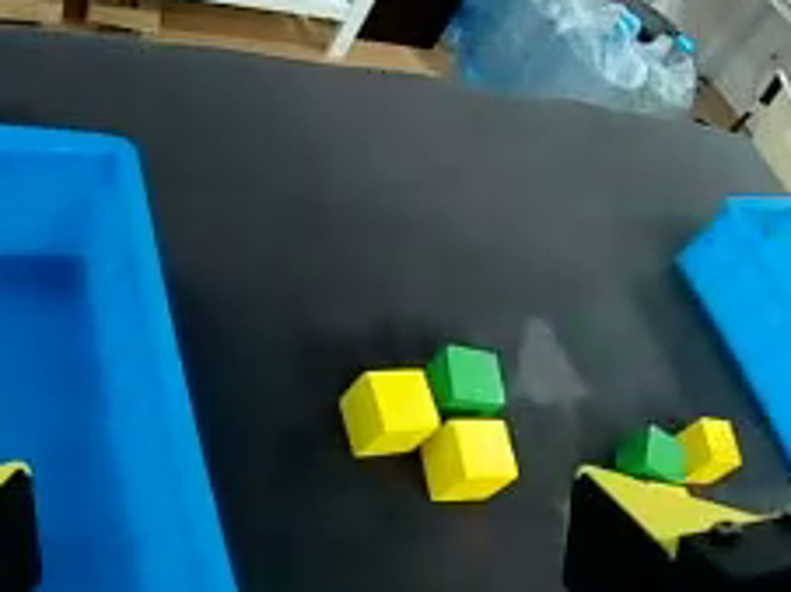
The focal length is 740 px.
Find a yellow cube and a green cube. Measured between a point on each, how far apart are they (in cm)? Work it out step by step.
Yellow cube: at (386, 404), depth ≈ 31.4 cm
Green cube: at (463, 376), depth ≈ 34.2 cm
Offset in the image plane ≈ 4.1 cm
Depth offset = 34.2 - 31.4 = 2.8 cm
Distance = √(offset in the image plane² + depth offset²) = √(4.1² + 2.8²) = 5.0 cm
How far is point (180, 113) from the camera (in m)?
0.427
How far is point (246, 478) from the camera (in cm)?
29.6
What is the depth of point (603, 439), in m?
0.391
